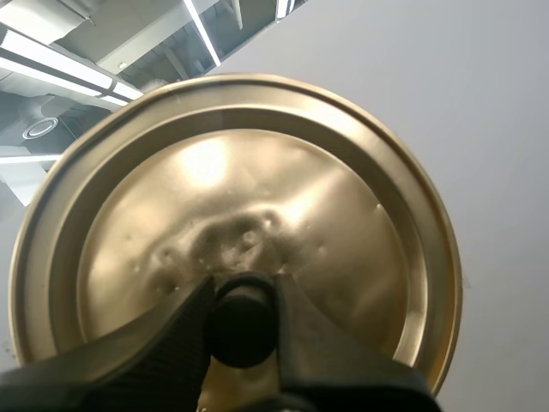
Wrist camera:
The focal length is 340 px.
Work out how far the spot at 183,30 is from the camera's viewpoint. A rough figure will do. 260 cm
what depth is the spot at 501,193 at
A rough figure will do. 37 cm
Which one is closer to the lens, the spot at 499,107 or the spot at 190,21, in this image? the spot at 499,107
Determine whether the spot at 515,241 is located at a distance greater than 89 cm from the camera. no
